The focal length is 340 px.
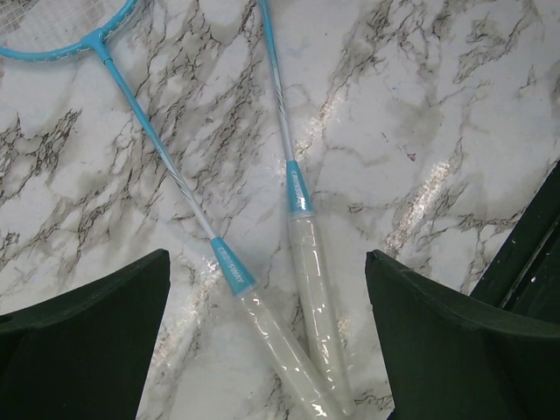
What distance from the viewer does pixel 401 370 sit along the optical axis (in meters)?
0.108

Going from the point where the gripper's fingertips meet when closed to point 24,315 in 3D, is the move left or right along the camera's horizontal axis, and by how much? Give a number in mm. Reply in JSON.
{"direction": "left", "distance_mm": 54}

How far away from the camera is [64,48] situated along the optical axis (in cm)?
29.9

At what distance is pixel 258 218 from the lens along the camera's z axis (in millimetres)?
300

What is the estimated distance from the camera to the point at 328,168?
30.3 cm

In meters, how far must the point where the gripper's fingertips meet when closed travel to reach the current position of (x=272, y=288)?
0.152

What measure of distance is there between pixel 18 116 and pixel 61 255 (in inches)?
5.28

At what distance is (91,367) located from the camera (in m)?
0.088

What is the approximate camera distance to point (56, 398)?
7.5cm

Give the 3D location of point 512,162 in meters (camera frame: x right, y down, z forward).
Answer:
(0.205, -0.046, 0.303)

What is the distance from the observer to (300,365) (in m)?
0.245

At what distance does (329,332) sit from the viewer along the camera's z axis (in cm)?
26.9

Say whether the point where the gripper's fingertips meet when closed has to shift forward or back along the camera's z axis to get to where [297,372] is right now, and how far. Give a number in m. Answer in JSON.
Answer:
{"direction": "forward", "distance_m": 0.094}

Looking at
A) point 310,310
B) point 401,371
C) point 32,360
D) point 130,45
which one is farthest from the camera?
point 130,45

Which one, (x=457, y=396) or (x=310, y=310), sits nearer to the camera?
(x=457, y=396)

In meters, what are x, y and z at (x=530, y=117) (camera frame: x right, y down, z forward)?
(0.224, -0.087, 0.306)

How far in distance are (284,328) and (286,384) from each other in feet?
0.132

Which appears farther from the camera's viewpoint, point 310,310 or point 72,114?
point 72,114

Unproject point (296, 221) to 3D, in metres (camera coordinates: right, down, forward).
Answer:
(0.011, 0.006, 0.279)

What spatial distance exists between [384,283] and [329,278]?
17.4 cm

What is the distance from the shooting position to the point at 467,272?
295 mm

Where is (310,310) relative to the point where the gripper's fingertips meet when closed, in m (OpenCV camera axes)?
(0.028, 0.057, 0.123)

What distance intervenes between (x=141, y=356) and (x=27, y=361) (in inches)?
2.21

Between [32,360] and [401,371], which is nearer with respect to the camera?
[32,360]

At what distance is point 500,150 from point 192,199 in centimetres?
27.3

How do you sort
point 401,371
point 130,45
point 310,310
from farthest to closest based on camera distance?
point 130,45
point 310,310
point 401,371

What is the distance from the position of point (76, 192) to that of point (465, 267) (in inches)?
13.70
